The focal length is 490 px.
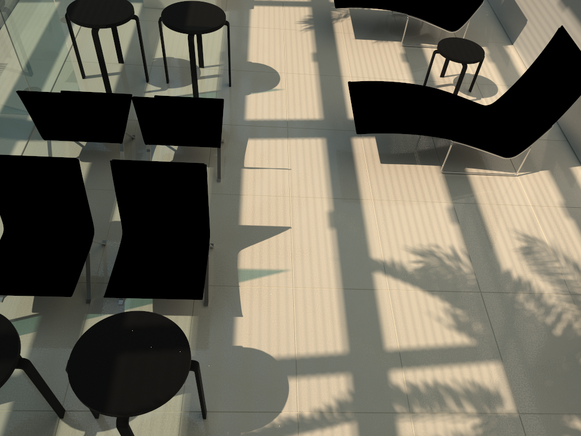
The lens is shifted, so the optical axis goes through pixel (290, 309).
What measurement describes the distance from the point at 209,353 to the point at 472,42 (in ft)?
16.4

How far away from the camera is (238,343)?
3839 millimetres

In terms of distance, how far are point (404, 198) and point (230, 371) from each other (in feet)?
8.44

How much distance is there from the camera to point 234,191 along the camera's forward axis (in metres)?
4.85

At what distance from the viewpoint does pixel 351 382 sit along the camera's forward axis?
3712mm

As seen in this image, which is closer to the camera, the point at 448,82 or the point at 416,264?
the point at 416,264

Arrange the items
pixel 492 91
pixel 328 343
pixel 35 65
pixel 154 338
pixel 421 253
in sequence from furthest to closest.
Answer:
pixel 492 91, pixel 35 65, pixel 421 253, pixel 328 343, pixel 154 338

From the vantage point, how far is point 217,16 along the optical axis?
530 centimetres

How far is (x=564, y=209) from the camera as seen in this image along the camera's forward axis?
504 cm

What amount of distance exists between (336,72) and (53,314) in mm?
4570

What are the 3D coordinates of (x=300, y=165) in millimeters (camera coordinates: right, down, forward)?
(103, -1505, 5151)

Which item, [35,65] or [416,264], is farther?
[35,65]

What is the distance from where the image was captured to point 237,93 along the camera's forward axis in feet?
19.1

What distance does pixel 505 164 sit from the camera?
5.41 meters

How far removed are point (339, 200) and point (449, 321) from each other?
5.39 feet

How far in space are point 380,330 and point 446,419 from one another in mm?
855

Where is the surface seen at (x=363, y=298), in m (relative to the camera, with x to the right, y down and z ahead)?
(0.62, -0.09, 4.18)

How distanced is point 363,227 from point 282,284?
1.07m

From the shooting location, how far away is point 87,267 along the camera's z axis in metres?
3.93

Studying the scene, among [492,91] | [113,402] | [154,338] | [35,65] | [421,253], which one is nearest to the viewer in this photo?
[113,402]

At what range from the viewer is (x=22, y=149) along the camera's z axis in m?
4.94

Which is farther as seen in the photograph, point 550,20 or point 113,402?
point 550,20

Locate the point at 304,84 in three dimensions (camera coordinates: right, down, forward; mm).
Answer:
(170, -2763, 6057)
